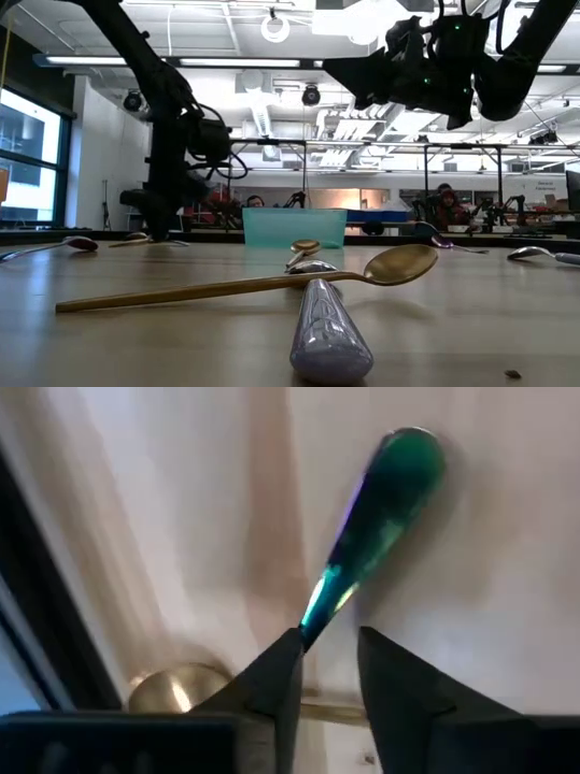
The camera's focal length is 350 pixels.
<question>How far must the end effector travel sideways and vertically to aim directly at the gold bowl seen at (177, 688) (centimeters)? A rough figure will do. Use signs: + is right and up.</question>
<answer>-6, -2</answer>
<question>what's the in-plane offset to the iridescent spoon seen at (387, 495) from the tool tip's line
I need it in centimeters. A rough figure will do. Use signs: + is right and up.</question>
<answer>1, 5</answer>
